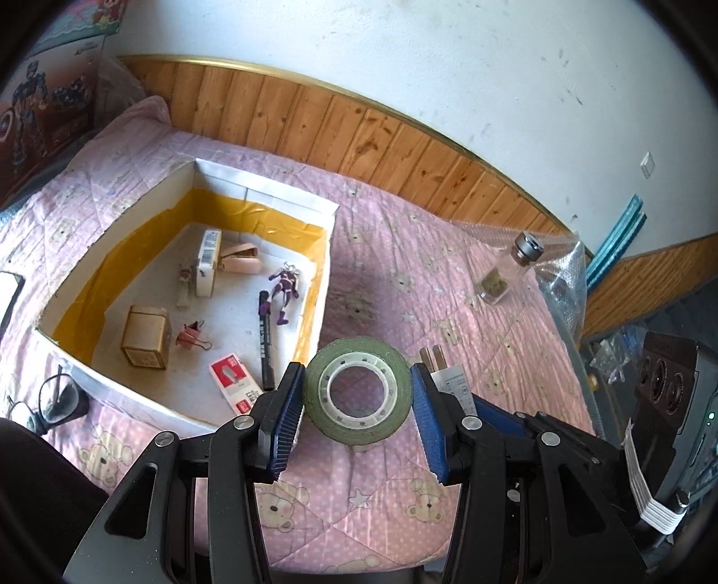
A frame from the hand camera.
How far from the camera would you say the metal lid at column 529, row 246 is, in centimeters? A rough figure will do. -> 49
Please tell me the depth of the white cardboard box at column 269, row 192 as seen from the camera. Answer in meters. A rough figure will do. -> 0.34
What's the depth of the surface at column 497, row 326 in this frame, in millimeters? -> 547
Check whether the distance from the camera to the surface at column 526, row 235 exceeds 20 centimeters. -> yes
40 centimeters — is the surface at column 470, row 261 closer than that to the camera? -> no
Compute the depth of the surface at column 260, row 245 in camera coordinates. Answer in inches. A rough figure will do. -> 16
